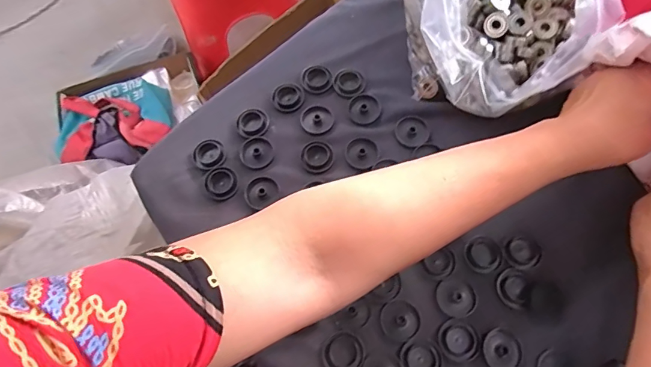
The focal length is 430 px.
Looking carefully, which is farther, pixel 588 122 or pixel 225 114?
pixel 225 114

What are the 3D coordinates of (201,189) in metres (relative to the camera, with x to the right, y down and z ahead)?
(-0.124, 0.006, 0.433)

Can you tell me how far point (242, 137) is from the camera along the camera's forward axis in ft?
1.462

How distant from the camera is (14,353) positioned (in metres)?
0.179

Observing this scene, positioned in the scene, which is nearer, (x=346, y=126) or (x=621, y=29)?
(x=621, y=29)

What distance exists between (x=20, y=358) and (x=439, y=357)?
0.291 metres

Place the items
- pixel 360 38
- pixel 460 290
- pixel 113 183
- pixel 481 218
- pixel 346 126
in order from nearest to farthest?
pixel 481 218 < pixel 460 290 < pixel 346 126 < pixel 360 38 < pixel 113 183

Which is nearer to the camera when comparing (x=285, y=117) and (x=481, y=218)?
(x=481, y=218)

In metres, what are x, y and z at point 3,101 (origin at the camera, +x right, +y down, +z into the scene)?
(-0.822, -0.208, 1.105)

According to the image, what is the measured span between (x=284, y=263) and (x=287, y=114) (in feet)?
0.786

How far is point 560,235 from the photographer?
1.273 ft

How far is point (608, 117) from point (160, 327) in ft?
1.113

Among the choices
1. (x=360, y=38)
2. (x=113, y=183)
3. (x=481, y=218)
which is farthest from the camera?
(x=113, y=183)

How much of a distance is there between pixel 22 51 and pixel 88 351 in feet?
4.266

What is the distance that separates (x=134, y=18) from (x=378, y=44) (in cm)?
92.4

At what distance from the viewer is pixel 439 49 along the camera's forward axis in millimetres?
381

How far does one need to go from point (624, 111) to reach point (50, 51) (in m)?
1.280

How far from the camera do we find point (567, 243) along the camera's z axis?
38.5 centimetres

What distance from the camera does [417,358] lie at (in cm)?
35.7

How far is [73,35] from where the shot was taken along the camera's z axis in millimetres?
1192

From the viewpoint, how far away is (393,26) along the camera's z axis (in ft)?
1.617

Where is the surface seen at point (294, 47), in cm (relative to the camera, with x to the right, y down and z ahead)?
(-3.5, -15.4, 49.0)

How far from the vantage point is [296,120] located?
450 millimetres
